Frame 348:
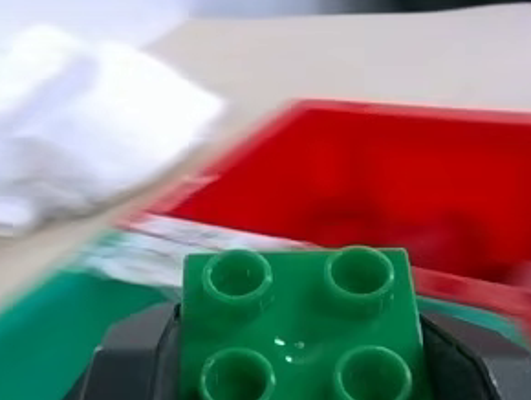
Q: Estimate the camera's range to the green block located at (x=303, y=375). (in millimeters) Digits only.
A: 87
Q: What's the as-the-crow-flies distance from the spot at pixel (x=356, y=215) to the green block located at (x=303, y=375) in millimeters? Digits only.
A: 250
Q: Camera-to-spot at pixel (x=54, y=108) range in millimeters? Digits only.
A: 479
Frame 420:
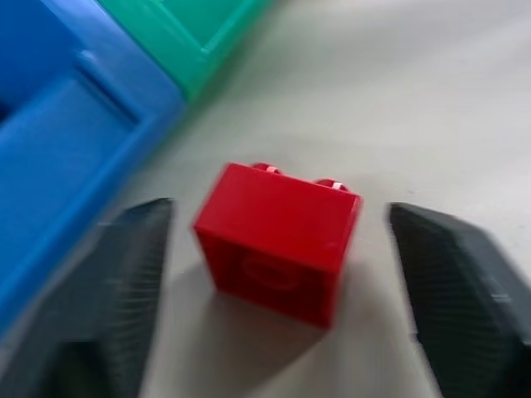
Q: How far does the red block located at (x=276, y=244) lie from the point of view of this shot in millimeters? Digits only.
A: 93
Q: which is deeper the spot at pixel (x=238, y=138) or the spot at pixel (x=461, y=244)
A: spot at pixel (x=238, y=138)
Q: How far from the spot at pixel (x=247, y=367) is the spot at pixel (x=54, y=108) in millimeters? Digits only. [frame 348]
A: 423
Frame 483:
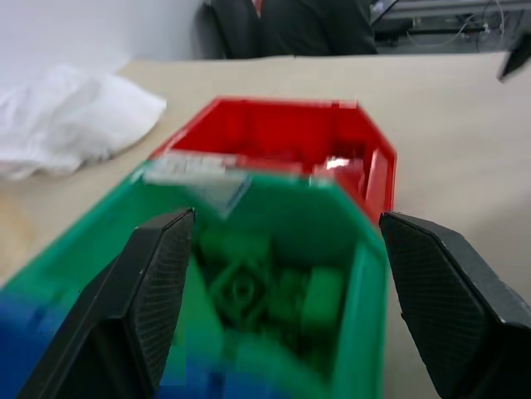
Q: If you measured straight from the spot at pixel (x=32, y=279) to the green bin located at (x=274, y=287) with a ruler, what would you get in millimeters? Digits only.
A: 133
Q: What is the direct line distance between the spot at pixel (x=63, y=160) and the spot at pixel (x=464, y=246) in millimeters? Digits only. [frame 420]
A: 82
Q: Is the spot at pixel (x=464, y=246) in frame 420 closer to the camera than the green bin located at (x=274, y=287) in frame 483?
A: Yes
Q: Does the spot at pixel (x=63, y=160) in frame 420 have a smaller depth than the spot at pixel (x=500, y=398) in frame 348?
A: No
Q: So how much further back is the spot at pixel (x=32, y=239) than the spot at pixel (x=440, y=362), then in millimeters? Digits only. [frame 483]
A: 230
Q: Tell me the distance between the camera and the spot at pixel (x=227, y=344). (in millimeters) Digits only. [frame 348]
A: 91
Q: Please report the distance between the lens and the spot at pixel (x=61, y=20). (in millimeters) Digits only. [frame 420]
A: 97
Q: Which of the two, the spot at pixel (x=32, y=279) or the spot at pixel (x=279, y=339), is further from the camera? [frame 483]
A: spot at pixel (x=279, y=339)
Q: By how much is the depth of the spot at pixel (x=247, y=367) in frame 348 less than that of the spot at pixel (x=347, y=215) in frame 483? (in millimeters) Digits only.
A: 108
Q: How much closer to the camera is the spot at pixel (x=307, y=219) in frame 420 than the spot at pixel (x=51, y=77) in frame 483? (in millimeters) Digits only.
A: 362
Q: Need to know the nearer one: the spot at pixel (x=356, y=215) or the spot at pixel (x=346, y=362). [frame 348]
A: spot at pixel (x=346, y=362)
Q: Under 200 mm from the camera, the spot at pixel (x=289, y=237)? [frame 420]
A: Yes
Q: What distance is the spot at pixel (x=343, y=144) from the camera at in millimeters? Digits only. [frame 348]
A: 339
